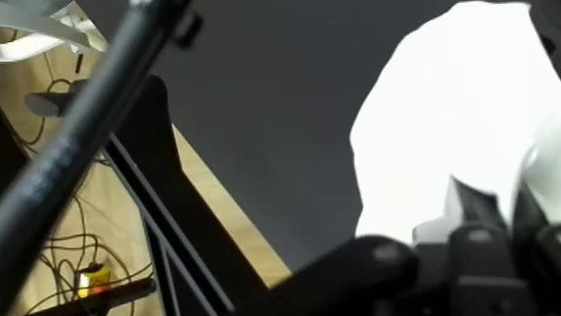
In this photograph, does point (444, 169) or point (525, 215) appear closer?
point (525, 215)

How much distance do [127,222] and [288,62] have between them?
1636mm

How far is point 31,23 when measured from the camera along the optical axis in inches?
51.79

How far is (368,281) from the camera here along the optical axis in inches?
4.38

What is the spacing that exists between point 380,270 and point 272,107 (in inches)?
18.31

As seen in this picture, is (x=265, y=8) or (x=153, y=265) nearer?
(x=153, y=265)

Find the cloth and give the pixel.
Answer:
(464, 93)

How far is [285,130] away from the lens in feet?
1.862

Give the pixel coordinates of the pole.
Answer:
[82,151]

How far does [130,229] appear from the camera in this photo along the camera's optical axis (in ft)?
6.858

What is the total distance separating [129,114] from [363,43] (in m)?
0.189

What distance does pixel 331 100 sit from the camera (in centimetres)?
52.8

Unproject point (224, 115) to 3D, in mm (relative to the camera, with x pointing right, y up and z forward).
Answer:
(-49, 39, 617)

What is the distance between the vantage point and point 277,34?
0.557 meters

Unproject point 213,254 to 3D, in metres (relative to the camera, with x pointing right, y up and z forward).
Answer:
(-0.034, -0.050, 0.358)

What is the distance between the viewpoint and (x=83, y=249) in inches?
89.90

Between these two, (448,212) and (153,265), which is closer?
(448,212)

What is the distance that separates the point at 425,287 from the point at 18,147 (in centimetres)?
251.0

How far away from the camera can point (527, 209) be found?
0.139 metres
